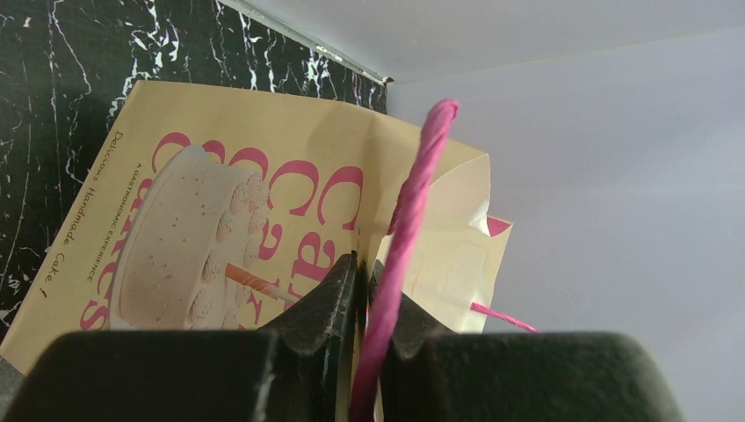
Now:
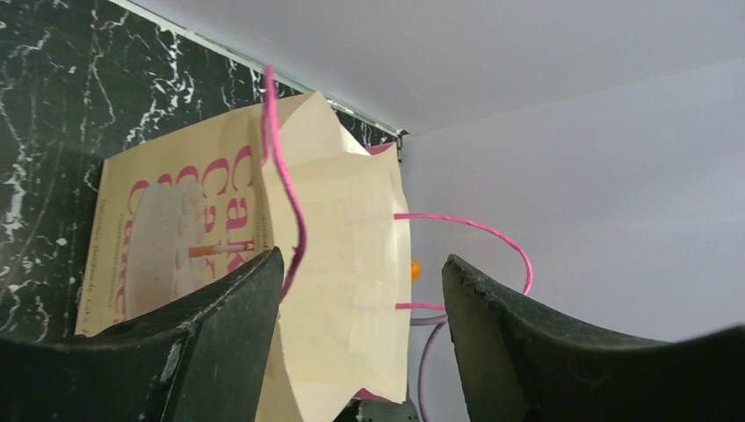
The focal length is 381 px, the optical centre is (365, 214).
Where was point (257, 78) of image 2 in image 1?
[247, 25]
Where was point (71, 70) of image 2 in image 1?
[26, 23]
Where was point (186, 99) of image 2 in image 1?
[172, 56]
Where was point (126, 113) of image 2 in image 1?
[103, 80]
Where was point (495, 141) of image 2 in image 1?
[487, 96]
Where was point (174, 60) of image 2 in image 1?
[152, 4]
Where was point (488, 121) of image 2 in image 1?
[481, 74]
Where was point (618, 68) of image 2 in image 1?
[625, 30]
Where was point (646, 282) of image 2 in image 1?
[621, 244]
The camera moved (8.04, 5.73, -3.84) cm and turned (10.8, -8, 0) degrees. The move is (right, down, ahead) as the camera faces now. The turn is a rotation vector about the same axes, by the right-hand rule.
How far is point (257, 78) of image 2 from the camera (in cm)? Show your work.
Match in image 1: (247, 25)
Lens distortion: small
With the camera's turn undone = (247, 25) rotated by (-10.8, 8, 0) degrees = (309, 112)
Parallax in x = 309 - 257 = 52 px
Pixels from centre = 309 - 365 = -56 px
Depth = (focal length * move right - pixels from centre * move ahead) / parallax = (381 * 8.04 - (-56) * (-3.84)) / 52 = (3063.24 - 215.04) / 52 = 2848.2 / 52 = 54.8 cm
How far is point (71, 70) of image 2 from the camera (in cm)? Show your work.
Match in image 1: (26, 23)
Lens distortion: small
With the camera's turn undone = (26, 23) rotated by (-10.8, 8, 0) degrees = (129, 120)
Parallax in x = 129 - 71 = 58 px
Pixels from centre = 129 - 365 = -236 px
Depth = (focal length * move right - pixels from centre * move ahead) / parallax = (381 * 8.04 - (-236) * (-3.84)) / 58 = (3063.24 - 906.24) / 58 = 2157 / 58 = 37.2 cm
